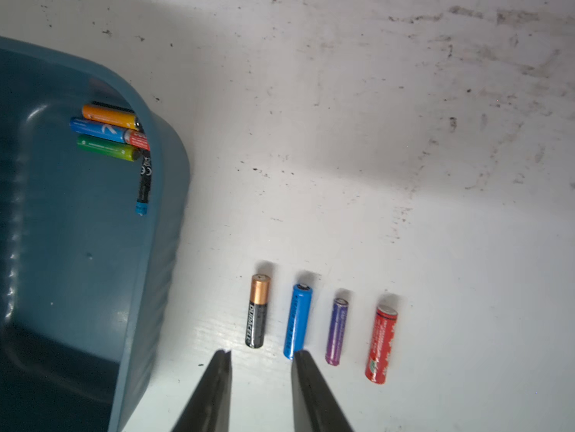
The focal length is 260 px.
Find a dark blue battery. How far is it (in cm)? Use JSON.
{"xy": [301, 291], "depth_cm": 17.7}
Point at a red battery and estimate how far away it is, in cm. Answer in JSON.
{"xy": [386, 315], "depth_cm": 17.1}
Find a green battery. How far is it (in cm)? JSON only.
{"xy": [91, 143], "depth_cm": 18.7}
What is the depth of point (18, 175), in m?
0.198
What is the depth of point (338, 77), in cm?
16.7
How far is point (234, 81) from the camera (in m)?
0.176
